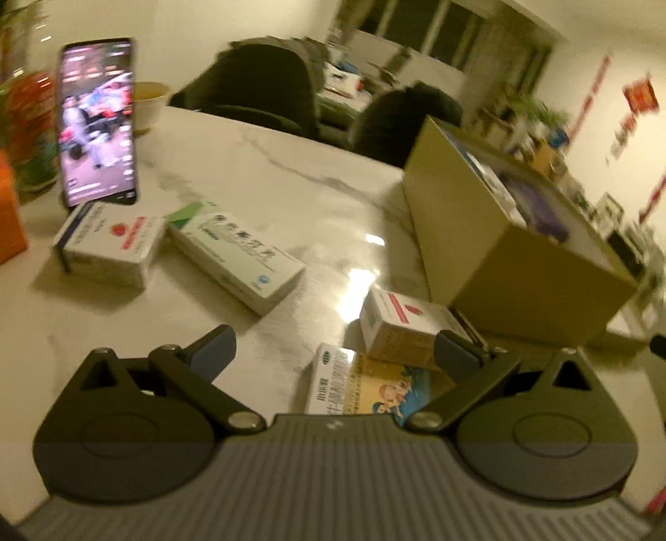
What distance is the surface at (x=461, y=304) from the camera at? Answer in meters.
0.231
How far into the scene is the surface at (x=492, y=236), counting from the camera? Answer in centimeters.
19.6
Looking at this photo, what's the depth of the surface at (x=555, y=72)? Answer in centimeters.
246.8
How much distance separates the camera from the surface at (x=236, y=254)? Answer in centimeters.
21.2
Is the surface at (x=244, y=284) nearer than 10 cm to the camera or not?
no
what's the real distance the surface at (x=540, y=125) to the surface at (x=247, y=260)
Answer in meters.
3.478
